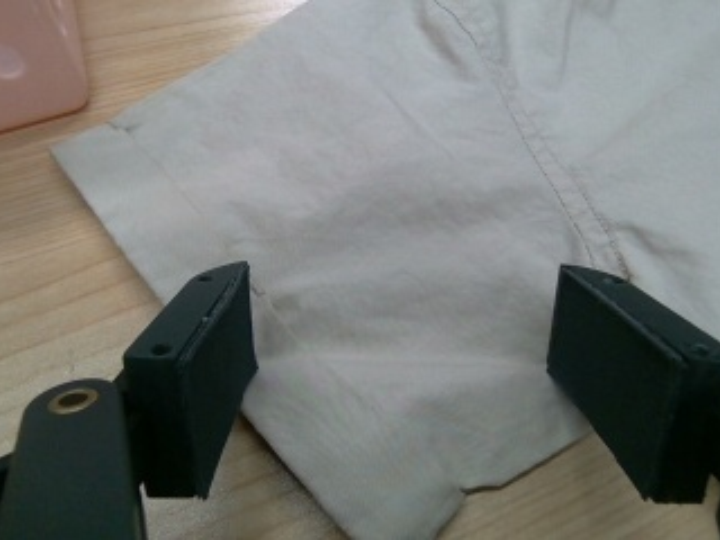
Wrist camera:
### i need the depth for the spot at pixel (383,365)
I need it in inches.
4.2 in

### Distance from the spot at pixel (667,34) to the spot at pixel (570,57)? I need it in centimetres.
3.5 cm

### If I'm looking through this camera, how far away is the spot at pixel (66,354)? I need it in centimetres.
10.8 cm

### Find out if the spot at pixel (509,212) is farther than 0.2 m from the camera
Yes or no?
No

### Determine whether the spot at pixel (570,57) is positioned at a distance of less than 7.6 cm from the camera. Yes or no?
No

